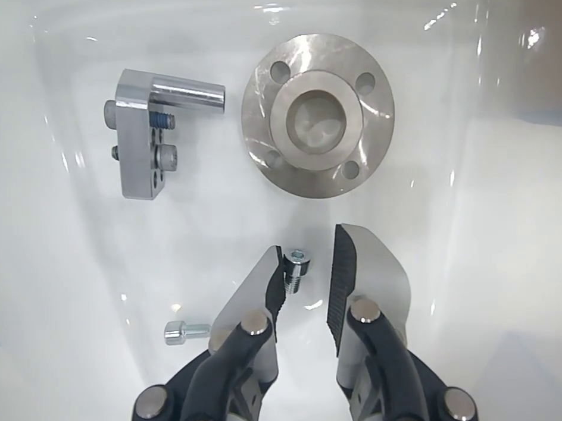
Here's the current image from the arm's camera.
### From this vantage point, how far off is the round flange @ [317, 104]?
roughly 112 mm

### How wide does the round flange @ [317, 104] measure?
roughly 61 mm

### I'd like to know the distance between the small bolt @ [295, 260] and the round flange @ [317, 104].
roughly 65 mm

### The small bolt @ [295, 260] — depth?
roughly 128 mm

